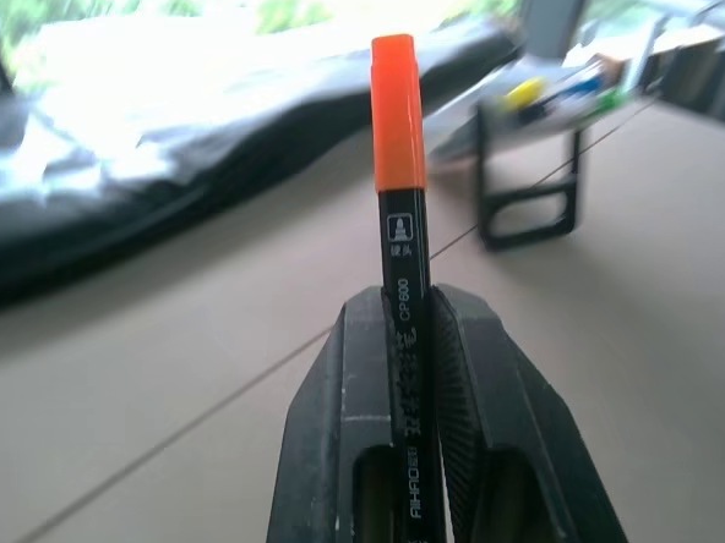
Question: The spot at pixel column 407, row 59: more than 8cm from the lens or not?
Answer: Yes.

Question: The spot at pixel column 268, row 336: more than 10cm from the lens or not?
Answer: Yes.

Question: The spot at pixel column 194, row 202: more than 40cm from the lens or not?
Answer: No.

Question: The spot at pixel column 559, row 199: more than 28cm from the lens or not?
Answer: Yes.

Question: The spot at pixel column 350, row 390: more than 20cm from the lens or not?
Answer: No.

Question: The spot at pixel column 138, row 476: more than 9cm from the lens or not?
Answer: Yes.

